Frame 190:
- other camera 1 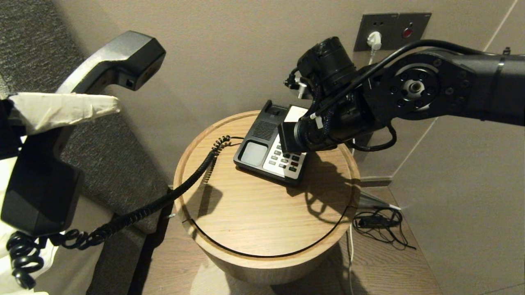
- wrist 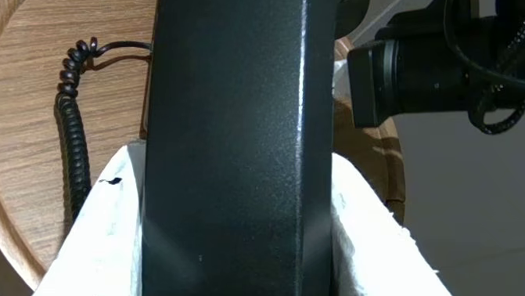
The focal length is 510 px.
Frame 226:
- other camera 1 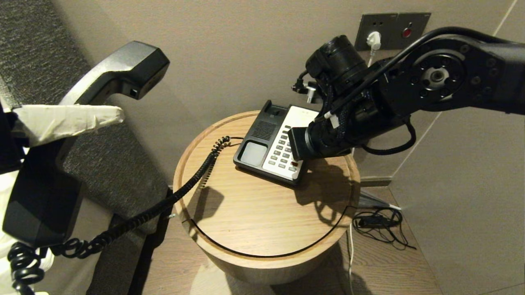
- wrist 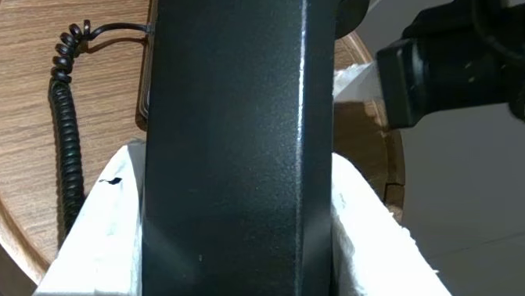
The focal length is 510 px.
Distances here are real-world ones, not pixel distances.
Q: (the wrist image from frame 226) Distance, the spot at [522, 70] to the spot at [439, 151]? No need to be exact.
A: The spot at [522, 70] and the spot at [439, 151] sit about 29 inches from each other.
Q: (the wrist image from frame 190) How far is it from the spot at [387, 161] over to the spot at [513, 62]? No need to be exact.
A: The segment joining the spot at [387, 161] and the spot at [513, 62] has a length of 8 inches.
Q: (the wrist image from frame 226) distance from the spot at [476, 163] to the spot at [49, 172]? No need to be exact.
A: Going straight from the spot at [476, 163] to the spot at [49, 172] covers 32 inches.
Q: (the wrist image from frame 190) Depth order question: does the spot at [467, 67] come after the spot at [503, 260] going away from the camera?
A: no
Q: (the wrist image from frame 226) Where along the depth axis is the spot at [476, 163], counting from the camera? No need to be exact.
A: The depth of the spot at [476, 163] is 38 inches.
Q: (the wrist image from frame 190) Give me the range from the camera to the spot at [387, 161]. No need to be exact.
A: The spot at [387, 161] appears at a camera distance of 21 inches.
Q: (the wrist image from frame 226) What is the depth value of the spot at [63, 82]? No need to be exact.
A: The camera sees the spot at [63, 82] at a depth of 15 inches.
